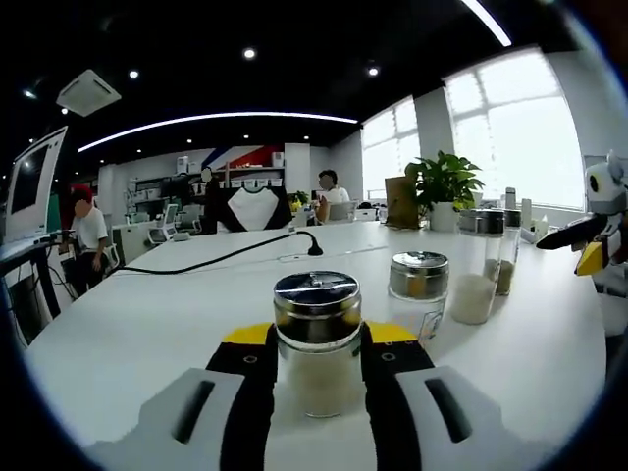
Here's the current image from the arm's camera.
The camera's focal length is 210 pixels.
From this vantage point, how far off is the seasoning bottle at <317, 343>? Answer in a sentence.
Seen from the camera, the seasoning bottle at <317, 343> lies at a depth of 8.1 centimeters.
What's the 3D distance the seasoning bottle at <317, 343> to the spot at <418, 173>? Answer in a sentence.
A string stretched from the seasoning bottle at <317, 343> to the spot at <418, 173> would measure 94.6 centimeters.
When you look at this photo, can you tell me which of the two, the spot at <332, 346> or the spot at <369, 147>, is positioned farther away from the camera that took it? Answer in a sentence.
Of the spot at <332, 346> and the spot at <369, 147>, the camera is farther from the spot at <369, 147>.
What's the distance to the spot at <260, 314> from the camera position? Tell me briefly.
The depth of the spot at <260, 314> is 22.5 centimeters.
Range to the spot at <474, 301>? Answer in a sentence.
From the lens, the spot at <474, 301> is about 15.8 centimeters away.
